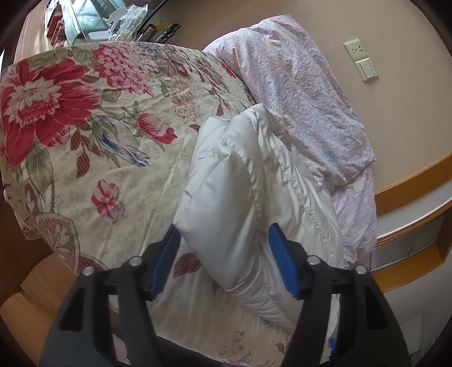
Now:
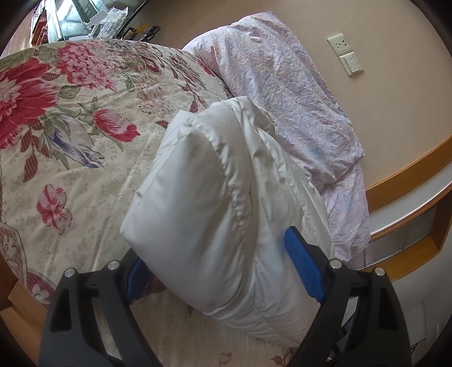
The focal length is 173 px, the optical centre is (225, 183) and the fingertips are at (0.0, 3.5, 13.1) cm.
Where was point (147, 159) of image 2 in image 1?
[184, 159]
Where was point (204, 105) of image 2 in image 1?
[228, 108]
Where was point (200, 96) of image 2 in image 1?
[224, 99]
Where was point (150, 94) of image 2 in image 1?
[182, 99]
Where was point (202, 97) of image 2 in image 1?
[226, 100]
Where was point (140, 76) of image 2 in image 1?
[172, 81]
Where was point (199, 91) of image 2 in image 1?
[224, 95]
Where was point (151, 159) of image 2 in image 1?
[188, 160]
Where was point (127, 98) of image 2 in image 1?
[163, 102]
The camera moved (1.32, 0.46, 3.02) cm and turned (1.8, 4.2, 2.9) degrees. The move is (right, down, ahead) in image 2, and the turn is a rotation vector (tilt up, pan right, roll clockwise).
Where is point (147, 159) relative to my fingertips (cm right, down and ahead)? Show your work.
In image 1: (184, 159)
Lens distortion: too large to triangulate
Estimated depth: about 14.1 cm
Right of the camera: about -6.9 cm
Down from the camera: about -2.2 cm
Offset = (right, down, depth) - fingertips = (-6.9, -2.2, 14.1) - (0.0, 3.5, 13.1) = (-6.9, -5.7, 1.0) cm
Would the fingertips close on that exact spot? no
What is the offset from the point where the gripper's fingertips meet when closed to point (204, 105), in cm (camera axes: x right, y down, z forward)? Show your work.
In image 1: (228, 108)
Lens distortion: small
With the camera's turn undone = (228, 108) rotated by (-1.8, -4.2, -2.9) degrees = (212, 114)
Parallax in y = 114 - 105 = 9 px, too small to triangulate
Estimated depth: about 27.7 cm
Right of the camera: about -3.6 cm
Down from the camera: about -13.7 cm
Offset = (right, down, depth) - fingertips = (-3.6, -13.7, 27.7) - (0.0, 3.5, 13.1) = (-3.6, -17.2, 14.6) cm
Would the fingertips close on that exact spot? no
